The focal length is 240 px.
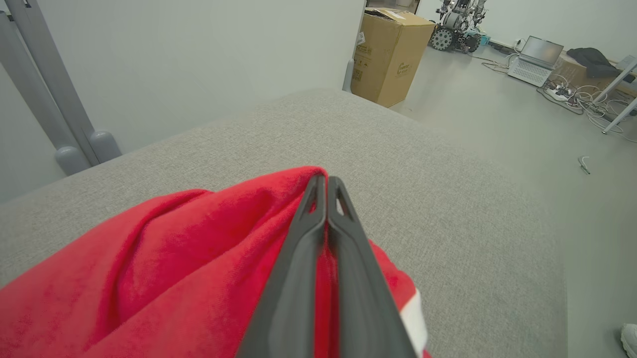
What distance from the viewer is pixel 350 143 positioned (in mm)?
300

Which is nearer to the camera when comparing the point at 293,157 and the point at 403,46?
the point at 293,157

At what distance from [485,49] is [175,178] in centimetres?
287.9

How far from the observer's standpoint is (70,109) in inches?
15.59

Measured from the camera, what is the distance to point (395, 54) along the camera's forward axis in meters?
0.844

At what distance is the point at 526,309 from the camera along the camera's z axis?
0.181m

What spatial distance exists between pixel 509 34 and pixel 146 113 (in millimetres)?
2805

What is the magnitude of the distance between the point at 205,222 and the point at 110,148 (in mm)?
519

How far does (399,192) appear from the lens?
0.816ft

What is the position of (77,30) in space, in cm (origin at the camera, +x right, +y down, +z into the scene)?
(-37.3, -22.3, 35.1)

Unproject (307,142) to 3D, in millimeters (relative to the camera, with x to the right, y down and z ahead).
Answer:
(-12, -36, 286)

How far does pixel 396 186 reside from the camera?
0.255 metres

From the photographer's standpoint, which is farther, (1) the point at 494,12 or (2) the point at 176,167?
(1) the point at 494,12

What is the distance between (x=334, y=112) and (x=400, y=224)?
0.651 ft

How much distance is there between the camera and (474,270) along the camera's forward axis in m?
0.196

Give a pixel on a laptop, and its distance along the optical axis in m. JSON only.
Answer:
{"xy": [535, 60], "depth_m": 1.499}

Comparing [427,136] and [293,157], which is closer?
[293,157]

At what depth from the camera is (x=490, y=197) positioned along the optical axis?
0.270m

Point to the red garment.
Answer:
(174,258)
